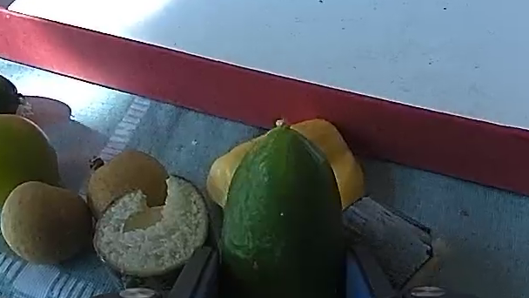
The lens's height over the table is 18 cm.
